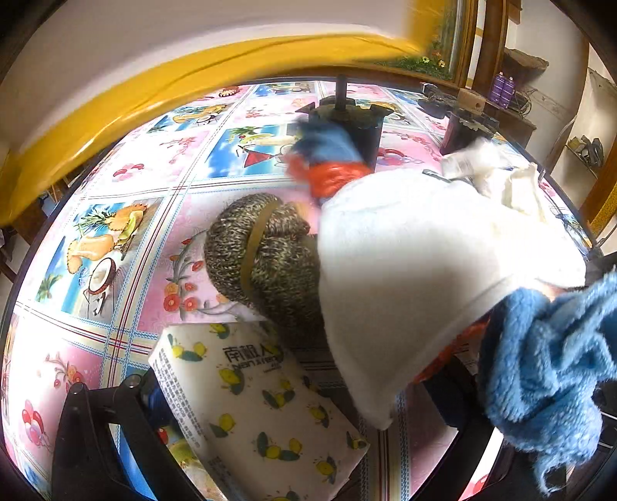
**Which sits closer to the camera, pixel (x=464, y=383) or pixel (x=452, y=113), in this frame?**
pixel (x=464, y=383)

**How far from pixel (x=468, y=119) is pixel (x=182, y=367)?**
around 330mm

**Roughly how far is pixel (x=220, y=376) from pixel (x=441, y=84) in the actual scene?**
around 1479mm

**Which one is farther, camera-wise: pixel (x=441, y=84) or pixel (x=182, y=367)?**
pixel (x=441, y=84)

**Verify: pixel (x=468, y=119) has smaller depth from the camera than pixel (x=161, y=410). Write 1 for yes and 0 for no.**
0

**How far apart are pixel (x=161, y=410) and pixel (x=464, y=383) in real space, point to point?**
around 113mm

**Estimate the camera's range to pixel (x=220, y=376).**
around 73mm

